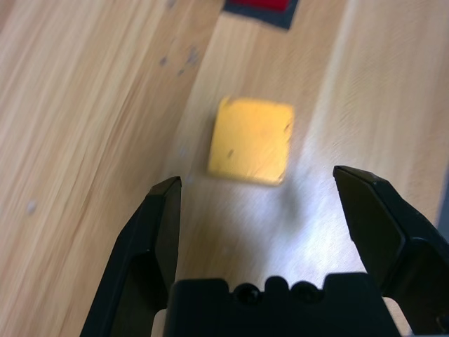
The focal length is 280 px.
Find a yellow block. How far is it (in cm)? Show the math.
Pixel: (250, 145)
Endpoints: (245, 179), (258, 100)
Span in pixels = √((258 - 245)² + (179 - 100)²) = 80 px
Real span ≈ 4.2 cm
Depth = focal length × real span / span in pixels = 280 × 4.2 / 80 = 14.7 cm
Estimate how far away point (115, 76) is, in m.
0.192
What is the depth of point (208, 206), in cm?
17.9
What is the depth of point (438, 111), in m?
0.181
